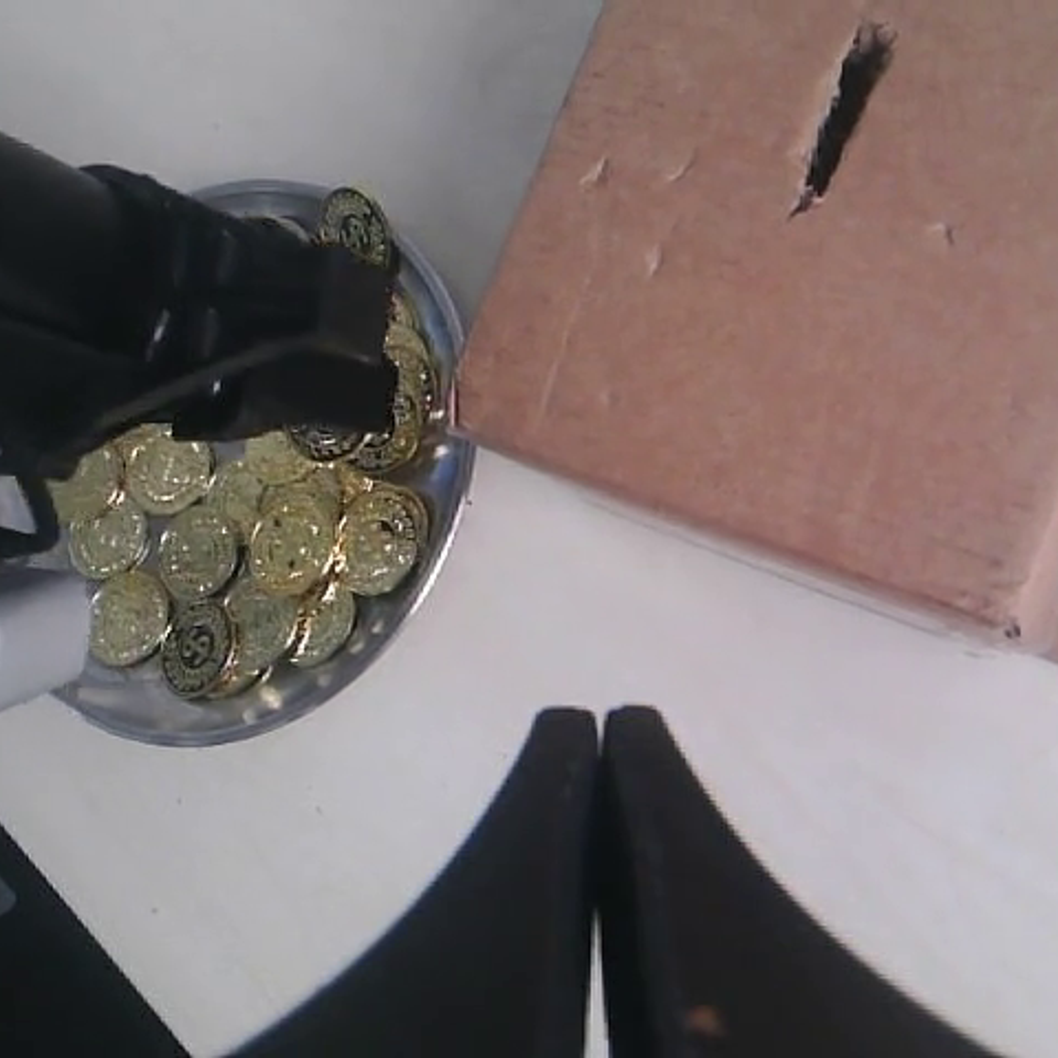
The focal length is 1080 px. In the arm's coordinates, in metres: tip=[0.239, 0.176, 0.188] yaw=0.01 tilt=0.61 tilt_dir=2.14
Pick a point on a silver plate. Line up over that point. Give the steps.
Silver plate: pixel (128, 704)
Going straight down, the gripper lands at: (839, 707)
Error right in the picture ≈ -0.248 m
Error up in the picture ≈ -0.005 m
Picture right, in the arm's axes = (cos(yaw), sin(yaw)) = (cos(0.01), sin(0.01)) = (1.000, 0.010)
Picture up, in the arm's axes = (-sin(yaw), cos(yaw)) = (-0.010, 1.000)
Move = error right * picture right + error up * picture up = -0.248 * (1.000, 0.010) + (-0.005) * (-0.010, 1.000) = (-0.248, -0.007) m
Goal = tip + move = (0.239, 0.176) + (-0.248, -0.007) = (-0.009, 0.169) m
Distance to move = sqrt((-0.248)^2 + (-0.007)^2) = 0.248 m
Lined up before moving (within 0.02 m)? 0.248 >= 0.02, so no
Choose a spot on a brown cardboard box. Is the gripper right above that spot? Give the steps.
Brown cardboard box: pixel (873, 386)
Going straight down, the gripper lands at: (839, 707)
Error right in the picture ≈ 0.021 m
Error up in the picture ≈ 0.071 m
Picture right, in the arm's axes = (cos(yaw), sin(yaw)) = (cos(0.01), sin(0.01)) = (1.000, 0.010)
Picture up, in the arm's axes = (-sin(yaw), cos(yaw)) = (-0.010, 1.000)
Move = error right * picture right + error up * picture up = 0.021 * (1.000, 0.010) + 0.071 * (-0.010, 1.000) = (0.020, 0.071) m
Goal = tip + move = (0.239, 0.176) + (0.020, 0.071) = (0.259, 0.247) m
Distance to move = sqrt(0.020^2 + 0.071^2) = 0.074 m
Lined up (within 0.02 m)? 0.074 >= 0.02, so no
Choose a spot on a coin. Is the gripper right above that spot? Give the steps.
Coin: pixel (128, 605)
Going straight down, the gripper lands at: (839, 707)
Error right in the picture ≈ -0.254 m
Error up in the picture ≈ 0.031 m
Picture right, in the arm's axes = (cos(yaw), sin(yaw)) = (cos(0.01), sin(0.01)) = (1.000, 0.010)
Picture up, in the arm's axes = (-sin(yaw), cos(yaw)) = (-0.010, 1.000)
Move = error right * picture right + error up * picture up = -0.254 * (1.000, 0.010) + 0.031 * (-0.010, 1.000) = (-0.254, 0.028) m
Goal = tip + move = (0.239, 0.176) + (-0.254, 0.028) = (-0.015, 0.204) m
Distance to move = sqrt((-0.254)^2 + 0.028^2) = 0.256 m
Lined up (within 0.02 m)? 0.256 >= 0.02, so no
